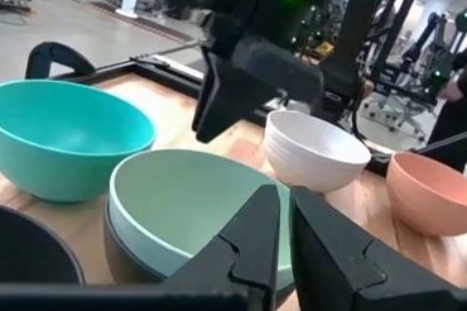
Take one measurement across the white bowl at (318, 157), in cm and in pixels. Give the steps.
Physical span ≈ 12.8 cm
Edges: (265, 138), (361, 170)
Span in the image = √((361 - 265)² + (170 - 138)²) = 101 px
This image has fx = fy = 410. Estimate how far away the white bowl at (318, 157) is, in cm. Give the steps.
Distance from the camera = focal length × physical span / span in the image = 410 × 12.8 / 101 = 52.0 cm
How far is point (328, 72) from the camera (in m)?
0.674
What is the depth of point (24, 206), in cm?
35.0
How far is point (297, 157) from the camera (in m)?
0.507
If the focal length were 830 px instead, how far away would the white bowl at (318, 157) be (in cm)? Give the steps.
Distance from the camera = focal length × physical span / span in the image = 830 × 12.8 / 101 = 105.2 cm
